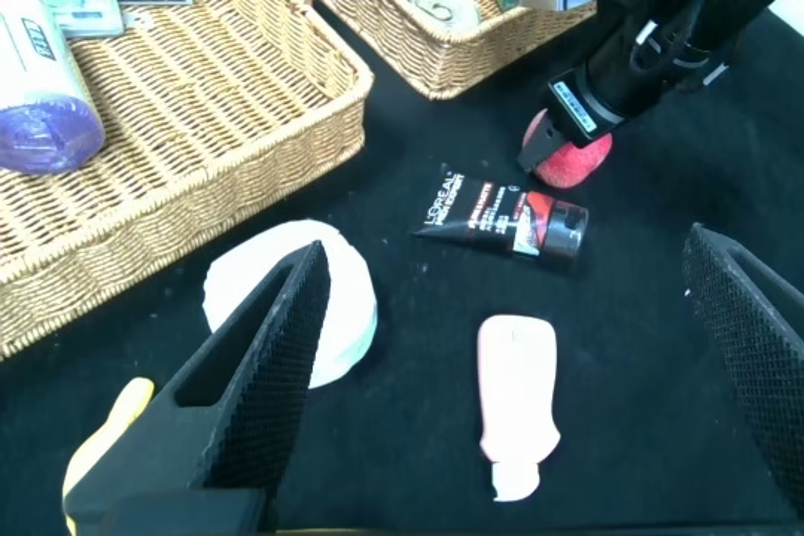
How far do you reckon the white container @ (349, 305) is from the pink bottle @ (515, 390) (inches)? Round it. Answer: roughly 5 inches
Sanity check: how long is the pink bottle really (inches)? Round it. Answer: About 4 inches.
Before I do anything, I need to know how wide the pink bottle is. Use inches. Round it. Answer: About 2 inches across.
